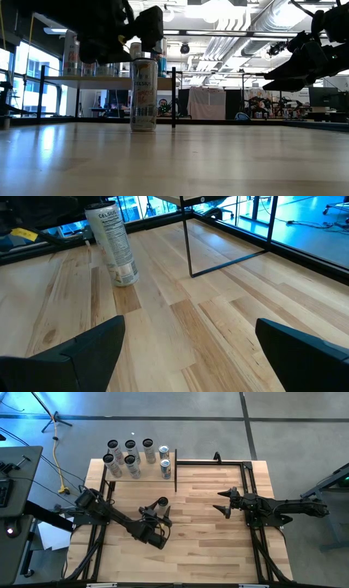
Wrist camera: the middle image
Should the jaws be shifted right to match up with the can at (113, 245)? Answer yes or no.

no

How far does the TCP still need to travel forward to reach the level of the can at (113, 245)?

23.4cm

